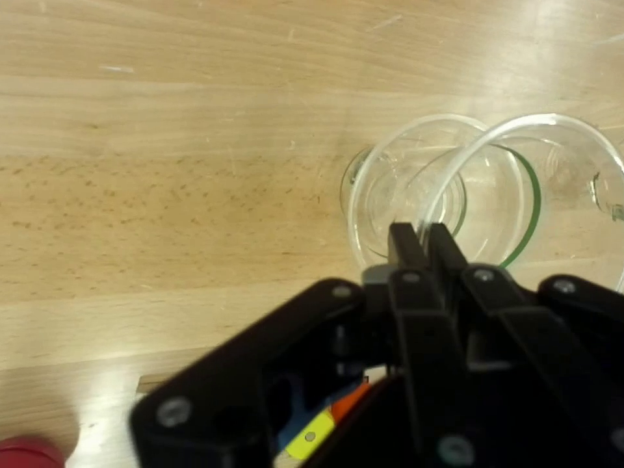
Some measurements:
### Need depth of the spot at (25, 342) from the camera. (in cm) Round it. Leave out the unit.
30

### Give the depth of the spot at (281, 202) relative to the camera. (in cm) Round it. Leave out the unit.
31

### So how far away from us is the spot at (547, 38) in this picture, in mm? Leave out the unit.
324

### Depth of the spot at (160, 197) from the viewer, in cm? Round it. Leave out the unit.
30

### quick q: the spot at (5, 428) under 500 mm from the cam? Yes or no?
yes

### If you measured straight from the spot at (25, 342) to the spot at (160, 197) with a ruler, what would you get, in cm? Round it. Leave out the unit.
12

